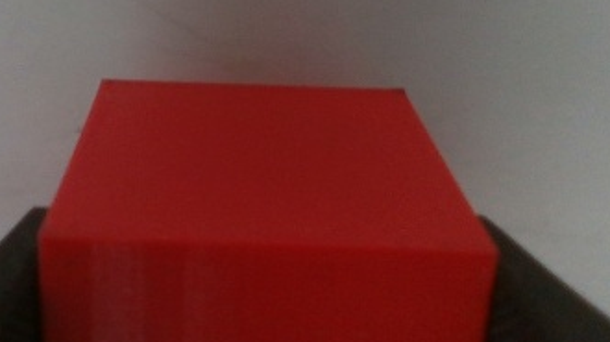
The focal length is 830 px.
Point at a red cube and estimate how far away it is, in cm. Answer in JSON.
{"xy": [268, 254], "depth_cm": 9.0}
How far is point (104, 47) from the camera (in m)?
0.150
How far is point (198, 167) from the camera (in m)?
0.106
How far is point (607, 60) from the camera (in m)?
0.148
